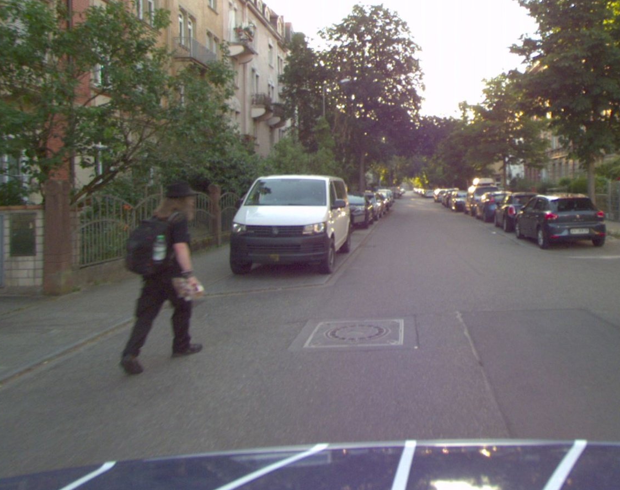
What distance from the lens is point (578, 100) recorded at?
12366 mm

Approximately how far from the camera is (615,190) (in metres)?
20.1

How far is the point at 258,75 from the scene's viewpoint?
3862 centimetres

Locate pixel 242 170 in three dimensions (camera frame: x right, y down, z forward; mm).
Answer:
(-2182, -2789, 19284)

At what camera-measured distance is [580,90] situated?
13345mm

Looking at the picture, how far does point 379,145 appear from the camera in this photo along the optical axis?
109 feet

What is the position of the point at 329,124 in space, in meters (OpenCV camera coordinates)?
(1.63, -7.75, 32.13)

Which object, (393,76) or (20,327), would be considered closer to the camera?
(20,327)

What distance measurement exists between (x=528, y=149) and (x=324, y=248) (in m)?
20.8

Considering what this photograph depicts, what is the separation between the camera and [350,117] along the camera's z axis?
3457cm

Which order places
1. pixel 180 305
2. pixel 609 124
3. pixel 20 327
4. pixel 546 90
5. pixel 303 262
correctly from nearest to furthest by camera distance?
pixel 180 305, pixel 20 327, pixel 303 262, pixel 546 90, pixel 609 124

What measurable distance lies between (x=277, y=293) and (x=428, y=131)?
83.3 ft

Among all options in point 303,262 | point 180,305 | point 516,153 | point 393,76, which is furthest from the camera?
point 393,76

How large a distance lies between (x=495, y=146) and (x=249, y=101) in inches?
718

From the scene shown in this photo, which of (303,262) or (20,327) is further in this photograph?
(303,262)

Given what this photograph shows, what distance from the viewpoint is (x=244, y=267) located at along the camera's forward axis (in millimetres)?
9474

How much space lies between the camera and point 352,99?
111 ft

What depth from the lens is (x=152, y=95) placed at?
998cm

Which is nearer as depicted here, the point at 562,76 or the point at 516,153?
the point at 562,76

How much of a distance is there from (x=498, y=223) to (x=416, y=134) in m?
13.7

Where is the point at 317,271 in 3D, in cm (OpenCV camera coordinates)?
(28, 48, 981)

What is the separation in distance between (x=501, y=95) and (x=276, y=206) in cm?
1997

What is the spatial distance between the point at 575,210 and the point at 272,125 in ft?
108
